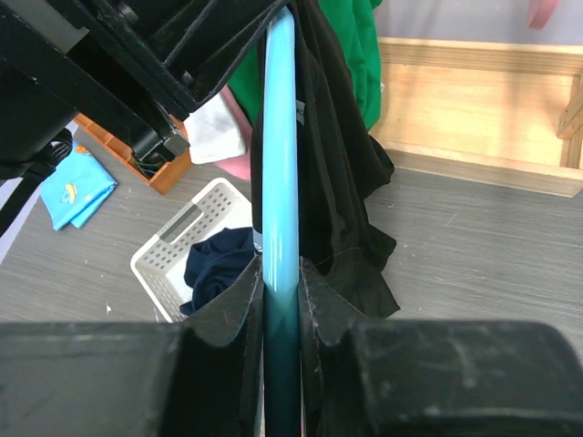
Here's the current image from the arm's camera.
| the spot at (475, 112) depth (from camera) (cm) | 61 |
| farthest of the spot at (384, 304) and the spot at (428, 183) | spot at (428, 183) |
| closest between the spot at (122, 46) and the spot at (144, 195) | spot at (122, 46) |
| the spot at (23, 308) observed depth (cm) | 70 |
